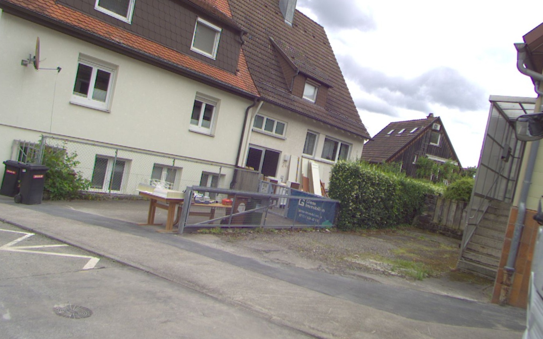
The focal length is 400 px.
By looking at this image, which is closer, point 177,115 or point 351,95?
point 177,115

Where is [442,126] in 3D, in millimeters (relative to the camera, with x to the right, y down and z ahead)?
(16289, -3983, 37070)

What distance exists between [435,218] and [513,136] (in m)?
5.40

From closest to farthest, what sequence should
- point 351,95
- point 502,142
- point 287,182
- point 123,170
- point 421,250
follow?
point 502,142 < point 421,250 < point 123,170 < point 287,182 < point 351,95

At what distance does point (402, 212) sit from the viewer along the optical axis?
53.1 feet

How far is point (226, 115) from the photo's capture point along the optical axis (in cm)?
1628

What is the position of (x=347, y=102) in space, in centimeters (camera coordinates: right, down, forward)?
(474, -399, 2429)

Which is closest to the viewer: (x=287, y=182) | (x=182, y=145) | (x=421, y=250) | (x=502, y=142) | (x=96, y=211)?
(x=96, y=211)

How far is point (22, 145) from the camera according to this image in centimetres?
1157

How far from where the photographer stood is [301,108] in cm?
1930

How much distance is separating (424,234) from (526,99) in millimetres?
7613

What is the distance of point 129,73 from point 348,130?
492 inches

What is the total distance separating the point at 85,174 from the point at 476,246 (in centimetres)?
1146

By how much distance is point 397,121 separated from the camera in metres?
44.8

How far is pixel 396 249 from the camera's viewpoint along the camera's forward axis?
10909mm

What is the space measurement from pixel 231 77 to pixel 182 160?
12.4ft

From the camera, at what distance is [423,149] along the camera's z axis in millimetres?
36819

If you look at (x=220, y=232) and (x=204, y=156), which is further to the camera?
(x=204, y=156)

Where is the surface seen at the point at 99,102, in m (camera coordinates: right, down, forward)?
(-5.48, -2.05, 12.85)

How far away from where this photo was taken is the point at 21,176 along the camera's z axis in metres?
11.0

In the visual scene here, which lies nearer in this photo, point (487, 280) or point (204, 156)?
point (487, 280)

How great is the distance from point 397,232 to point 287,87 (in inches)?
344

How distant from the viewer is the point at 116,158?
44.4 ft
